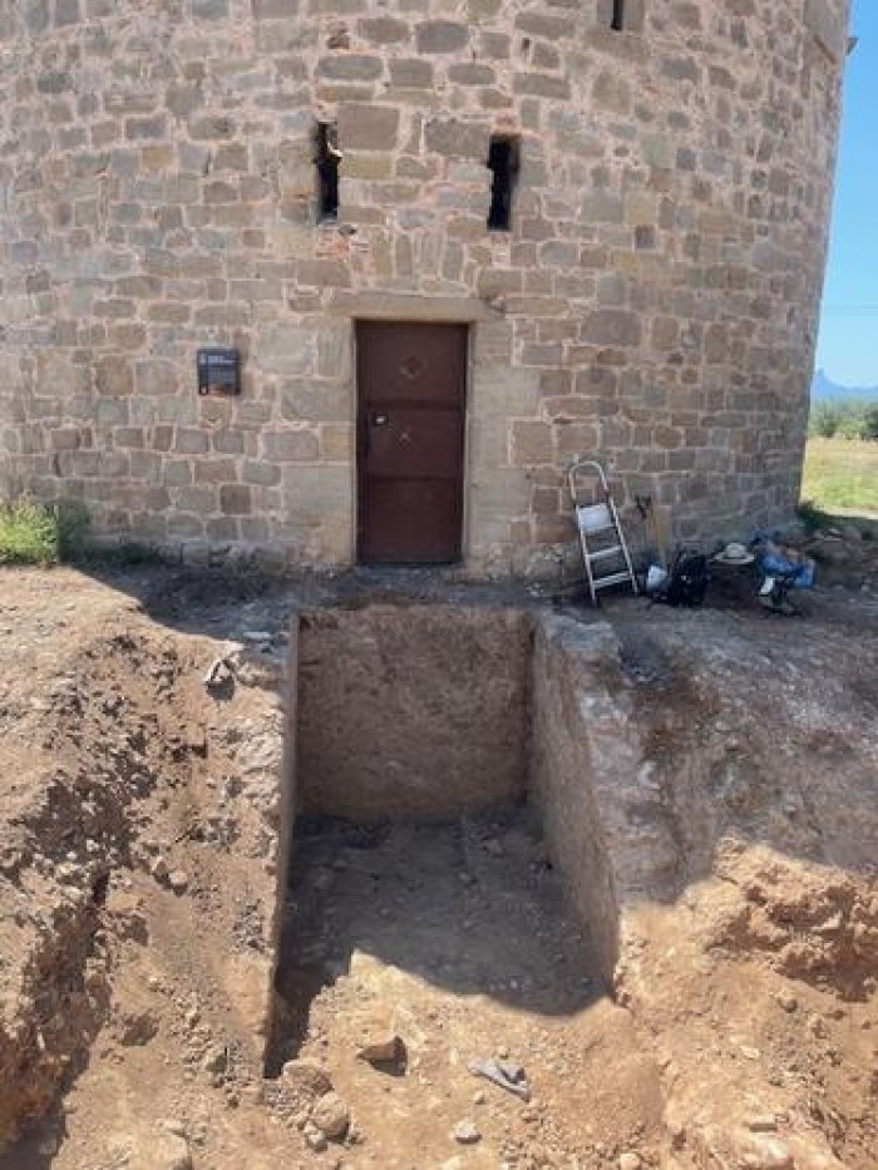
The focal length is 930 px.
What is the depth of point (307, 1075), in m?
3.97
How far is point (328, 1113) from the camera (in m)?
3.83
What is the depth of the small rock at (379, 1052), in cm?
419.1
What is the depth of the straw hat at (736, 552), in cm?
750.8
